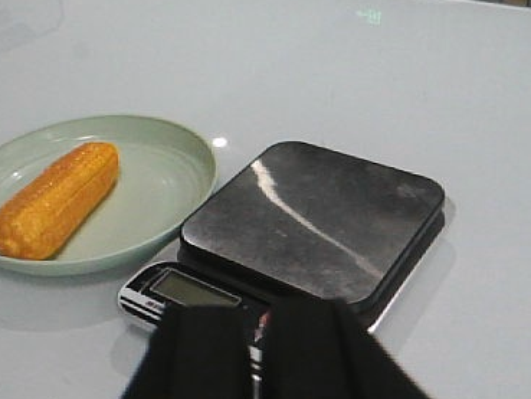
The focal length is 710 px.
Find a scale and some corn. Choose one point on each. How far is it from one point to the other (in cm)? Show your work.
Scale: at (315, 221), depth ~ 45.1 cm
Corn: at (39, 219), depth ~ 46.8 cm
Difference in the image plane ~ 18.1 cm
Depth difference = 46.8 - 45.1 = 1.7 cm
Total distance = sqrt(difference in the image plane**2 + depth difference**2) = sqrt(18.1**2 + 1.7**2) = 18.2 cm
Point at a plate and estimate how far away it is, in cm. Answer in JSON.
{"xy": [167, 166], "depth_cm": 57.4}
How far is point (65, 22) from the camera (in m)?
0.896
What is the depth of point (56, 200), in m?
0.485
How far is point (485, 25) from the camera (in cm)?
80.4
